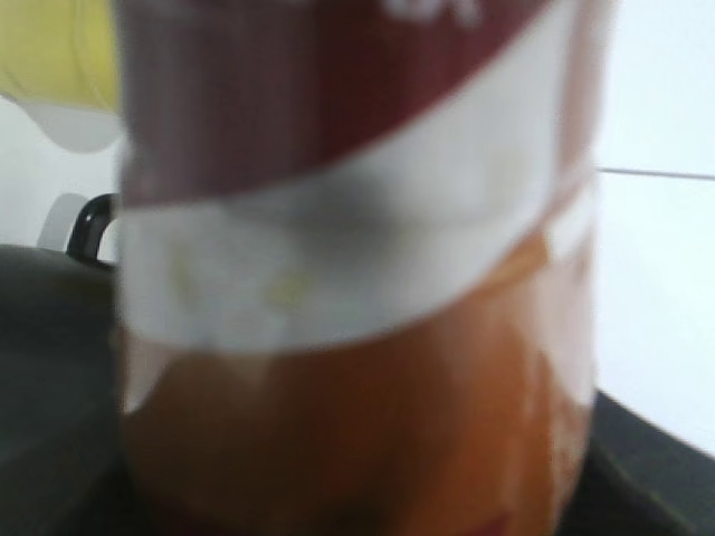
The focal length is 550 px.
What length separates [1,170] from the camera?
230 mm
